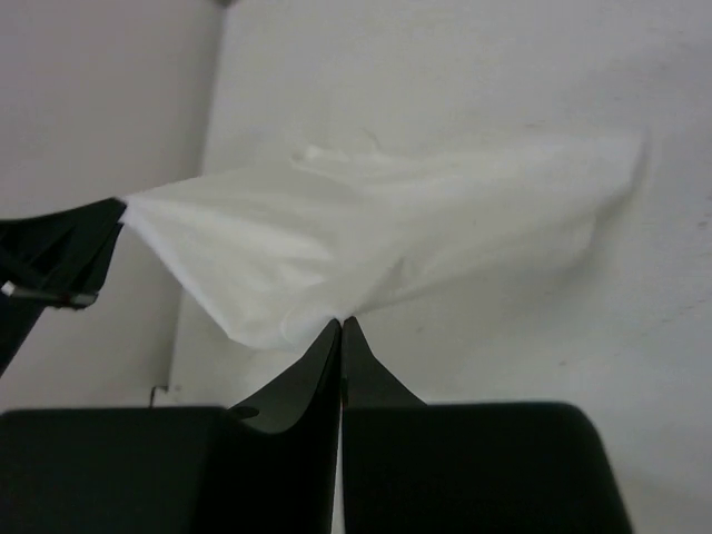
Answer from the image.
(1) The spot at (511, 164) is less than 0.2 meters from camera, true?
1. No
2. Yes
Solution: 1
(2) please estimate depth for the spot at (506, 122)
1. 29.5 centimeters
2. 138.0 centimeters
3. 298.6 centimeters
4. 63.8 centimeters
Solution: 1
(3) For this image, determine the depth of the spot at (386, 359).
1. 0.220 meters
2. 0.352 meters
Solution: 2
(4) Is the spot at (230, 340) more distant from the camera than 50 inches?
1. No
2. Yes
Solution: 1
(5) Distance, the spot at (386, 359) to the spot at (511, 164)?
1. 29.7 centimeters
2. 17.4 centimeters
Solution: 2
